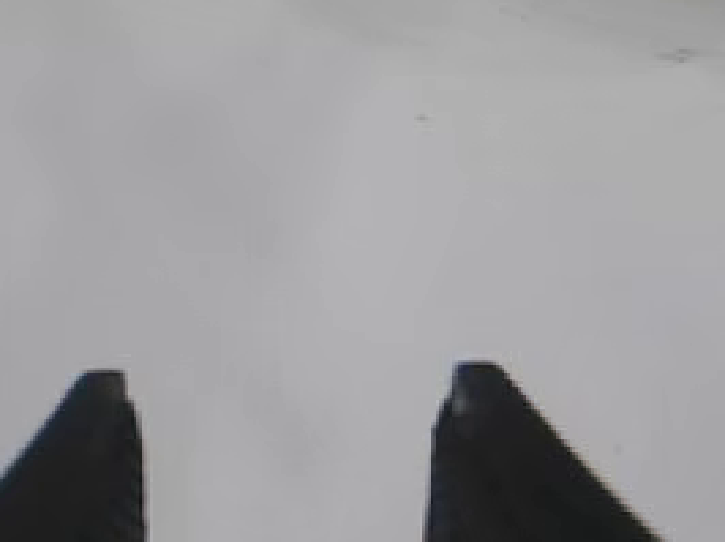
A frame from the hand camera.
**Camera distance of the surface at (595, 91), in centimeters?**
30.7

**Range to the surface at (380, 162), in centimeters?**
33.3

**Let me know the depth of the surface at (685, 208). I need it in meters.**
0.288

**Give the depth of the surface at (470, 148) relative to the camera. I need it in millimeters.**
320

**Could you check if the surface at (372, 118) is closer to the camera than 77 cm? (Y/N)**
Y

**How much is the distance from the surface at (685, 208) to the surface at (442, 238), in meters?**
0.058

